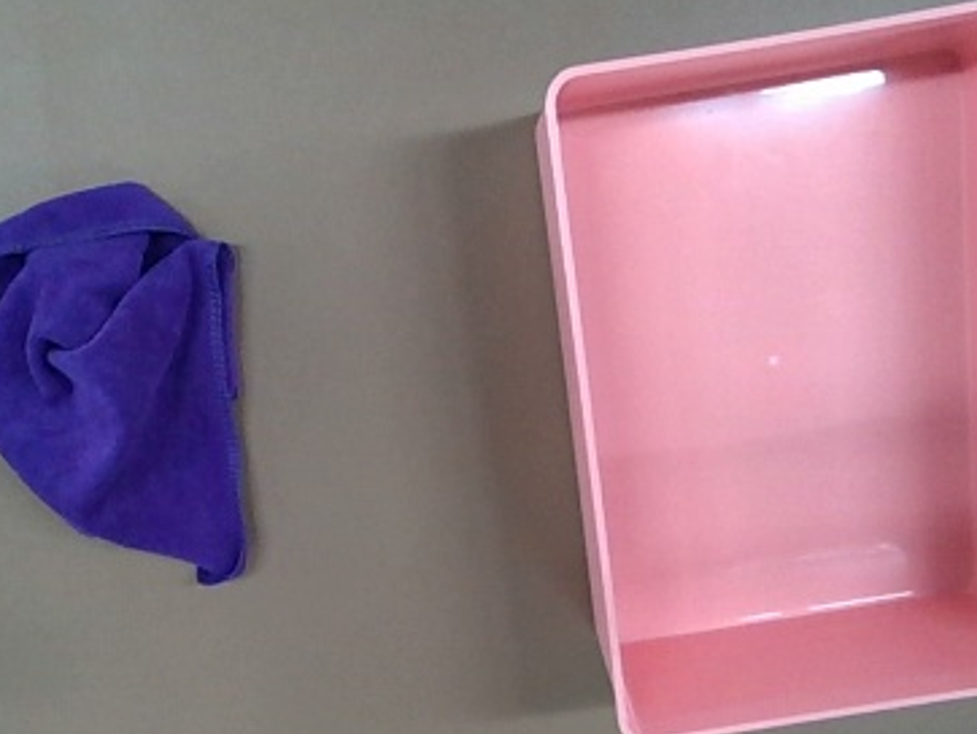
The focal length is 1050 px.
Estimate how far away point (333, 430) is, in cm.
58.3
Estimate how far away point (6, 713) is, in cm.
62.3
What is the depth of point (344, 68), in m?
0.536
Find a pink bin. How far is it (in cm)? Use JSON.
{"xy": [835, 238], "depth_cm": 55.4}
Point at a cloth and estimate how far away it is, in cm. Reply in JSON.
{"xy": [101, 341], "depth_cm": 51.5}
